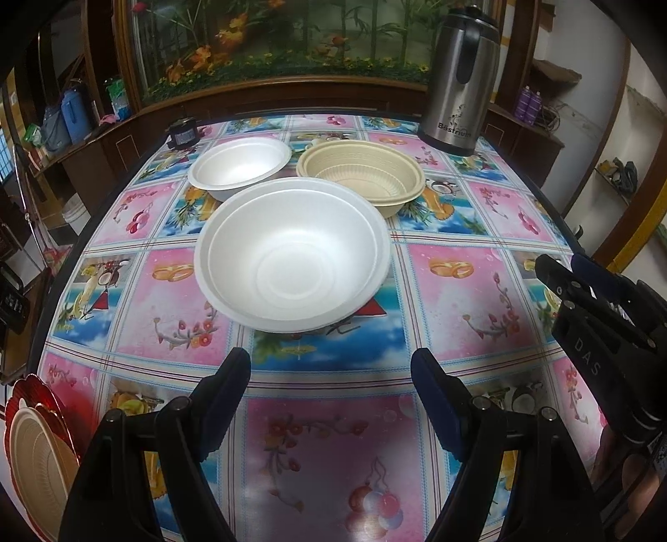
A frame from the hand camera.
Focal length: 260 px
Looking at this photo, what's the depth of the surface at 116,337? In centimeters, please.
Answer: About 18.4 centimeters
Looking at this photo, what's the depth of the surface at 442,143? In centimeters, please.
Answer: About 39.7 centimeters
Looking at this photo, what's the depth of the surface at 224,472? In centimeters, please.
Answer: About 13.3 centimeters
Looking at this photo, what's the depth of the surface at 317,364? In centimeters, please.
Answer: About 18.7 centimeters
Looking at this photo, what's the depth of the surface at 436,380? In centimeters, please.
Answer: About 8.7 centimeters
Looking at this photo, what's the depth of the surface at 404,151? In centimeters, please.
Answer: About 39.0 centimeters
